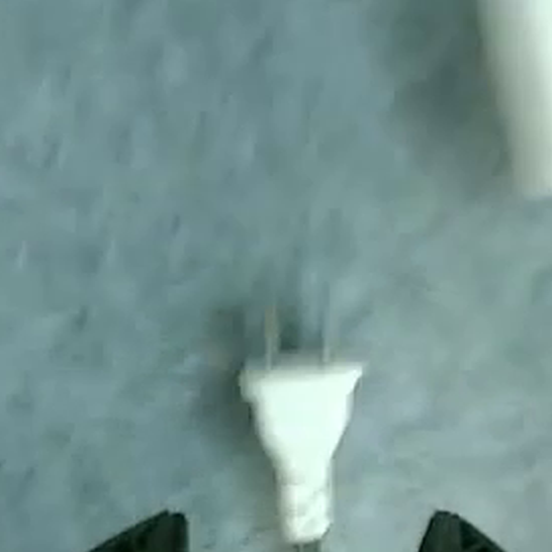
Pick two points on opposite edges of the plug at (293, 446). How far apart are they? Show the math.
Real size ≈ 4.1 cm
Edges: (285, 538), (302, 358)
Size in pixels = sqrt((302 - 285)^2 + (538 - 358)^2) = 181 px
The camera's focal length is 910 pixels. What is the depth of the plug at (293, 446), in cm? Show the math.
Distance = focal length * real size / size in pixels = 910 * 4.1 / 181 = 20.6 cm
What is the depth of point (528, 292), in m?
0.20
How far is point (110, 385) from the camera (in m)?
0.19
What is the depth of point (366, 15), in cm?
18.3
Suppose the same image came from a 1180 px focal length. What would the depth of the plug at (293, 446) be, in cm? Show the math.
Distance = focal length * real size / size in pixels = 1180 * 4.1 / 181 = 26.7 cm
